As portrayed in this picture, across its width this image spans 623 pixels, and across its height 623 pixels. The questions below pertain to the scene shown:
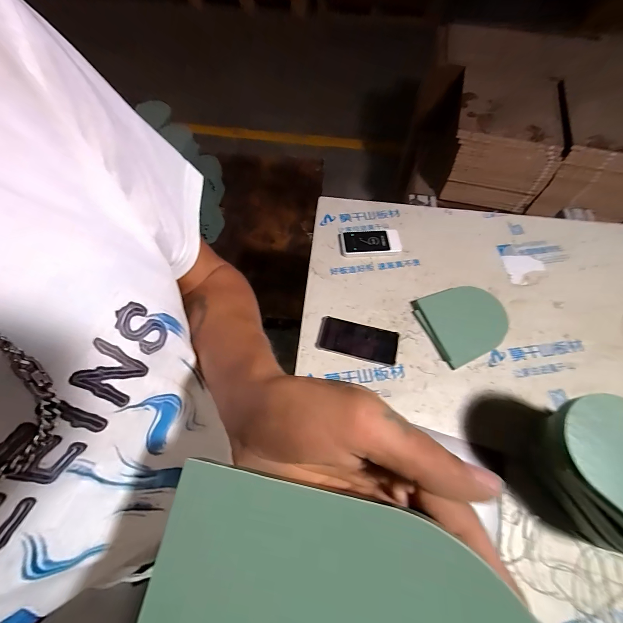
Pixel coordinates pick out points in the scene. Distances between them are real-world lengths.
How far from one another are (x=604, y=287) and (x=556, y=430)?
1.591 feet

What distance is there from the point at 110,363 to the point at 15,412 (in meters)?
0.044

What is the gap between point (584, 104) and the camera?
0.971m

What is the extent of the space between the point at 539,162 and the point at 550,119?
0.124m

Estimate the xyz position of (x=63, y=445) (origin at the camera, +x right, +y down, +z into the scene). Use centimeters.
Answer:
(-13.6, 7.4, 16.3)

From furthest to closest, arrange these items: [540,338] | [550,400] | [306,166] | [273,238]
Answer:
[306,166]
[273,238]
[540,338]
[550,400]

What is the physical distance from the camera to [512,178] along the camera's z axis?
1.098 m

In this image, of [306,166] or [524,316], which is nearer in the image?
[524,316]

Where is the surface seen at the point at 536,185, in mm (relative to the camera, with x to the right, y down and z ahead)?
(839, -468, 1104)

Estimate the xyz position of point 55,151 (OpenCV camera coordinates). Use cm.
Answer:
(-13.8, -8.6, 16.0)

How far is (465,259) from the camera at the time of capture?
0.731 m

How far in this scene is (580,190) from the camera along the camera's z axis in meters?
1.086

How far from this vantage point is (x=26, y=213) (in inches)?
5.65

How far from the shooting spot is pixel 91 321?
0.164 m

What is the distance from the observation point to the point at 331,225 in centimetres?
78.3

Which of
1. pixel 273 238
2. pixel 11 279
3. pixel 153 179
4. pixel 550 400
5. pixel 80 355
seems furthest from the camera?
pixel 273 238

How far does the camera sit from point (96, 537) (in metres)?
0.194

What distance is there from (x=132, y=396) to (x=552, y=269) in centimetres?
88.9

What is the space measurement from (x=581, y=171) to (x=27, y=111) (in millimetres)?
1441

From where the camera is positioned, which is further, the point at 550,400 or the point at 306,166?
the point at 306,166

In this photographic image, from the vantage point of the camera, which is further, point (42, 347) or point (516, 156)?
point (516, 156)

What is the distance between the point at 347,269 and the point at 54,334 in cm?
62.3

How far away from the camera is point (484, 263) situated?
2.372 ft
